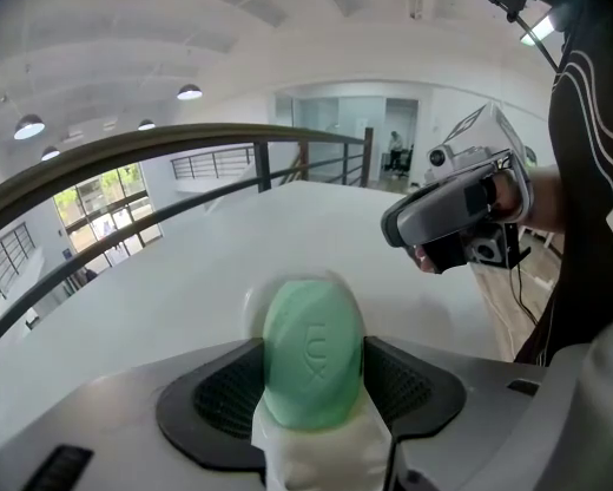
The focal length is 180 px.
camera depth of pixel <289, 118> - 563.9 centimeters
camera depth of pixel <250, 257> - 34.1 centimeters
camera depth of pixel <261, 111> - 443.6 centimeters
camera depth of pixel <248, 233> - 43.5 centimeters
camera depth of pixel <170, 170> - 678.1 centimeters
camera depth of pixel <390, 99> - 467.0 centimeters
